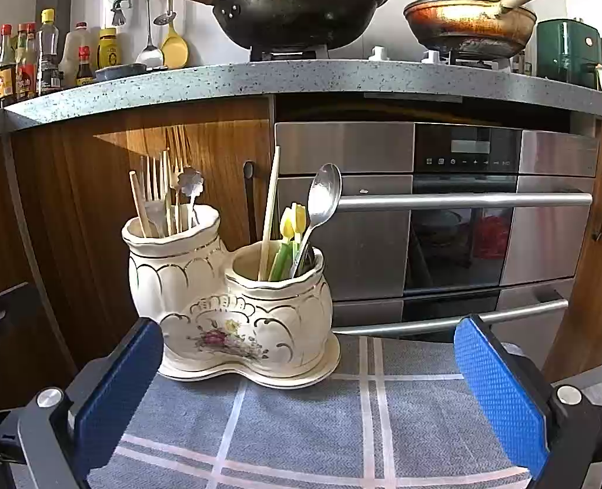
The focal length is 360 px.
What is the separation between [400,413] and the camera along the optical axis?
0.279 meters

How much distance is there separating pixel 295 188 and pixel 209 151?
5.30 inches

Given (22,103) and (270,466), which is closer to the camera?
(270,466)

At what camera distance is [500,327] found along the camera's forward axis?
62.0 cm

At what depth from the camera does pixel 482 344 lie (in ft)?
0.306

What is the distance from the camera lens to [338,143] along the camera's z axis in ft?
1.615

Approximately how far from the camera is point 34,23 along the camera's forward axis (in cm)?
61.8

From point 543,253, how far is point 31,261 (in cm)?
96.6

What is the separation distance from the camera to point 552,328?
0.636 meters

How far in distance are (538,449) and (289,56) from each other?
2.529ft

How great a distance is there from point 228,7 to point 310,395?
0.659 meters

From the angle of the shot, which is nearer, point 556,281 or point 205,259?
point 205,259

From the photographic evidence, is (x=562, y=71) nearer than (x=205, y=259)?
No

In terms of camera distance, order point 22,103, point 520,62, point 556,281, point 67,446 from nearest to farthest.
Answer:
point 67,446 < point 22,103 < point 556,281 < point 520,62

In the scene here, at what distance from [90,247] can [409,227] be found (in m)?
0.531

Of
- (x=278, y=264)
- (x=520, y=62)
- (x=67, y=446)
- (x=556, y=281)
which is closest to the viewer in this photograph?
(x=67, y=446)

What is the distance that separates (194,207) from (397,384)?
25.0cm

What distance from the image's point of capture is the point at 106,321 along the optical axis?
60.6 cm

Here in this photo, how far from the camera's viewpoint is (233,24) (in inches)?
23.95

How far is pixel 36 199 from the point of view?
508 mm

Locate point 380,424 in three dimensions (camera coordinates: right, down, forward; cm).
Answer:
(6.6, 15.1, 27.2)

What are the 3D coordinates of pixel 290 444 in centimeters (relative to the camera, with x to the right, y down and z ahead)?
(-0.9, 16.1, 25.8)

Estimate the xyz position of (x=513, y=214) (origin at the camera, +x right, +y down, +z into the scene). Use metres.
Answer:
(0.363, -0.046, 0.541)
